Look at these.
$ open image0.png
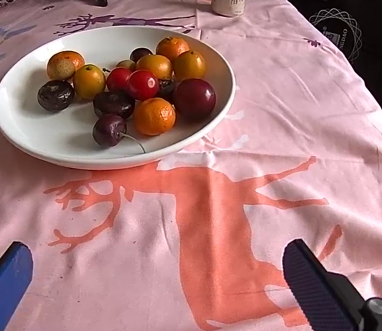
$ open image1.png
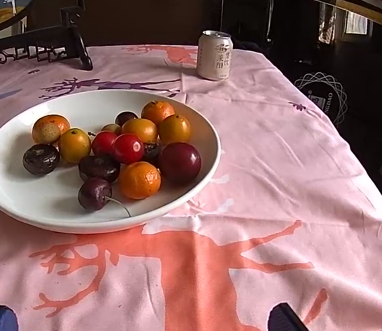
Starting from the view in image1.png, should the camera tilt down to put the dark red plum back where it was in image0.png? Yes
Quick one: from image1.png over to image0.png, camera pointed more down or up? Down
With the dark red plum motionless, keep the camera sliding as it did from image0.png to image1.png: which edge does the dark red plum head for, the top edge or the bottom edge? The bottom edge
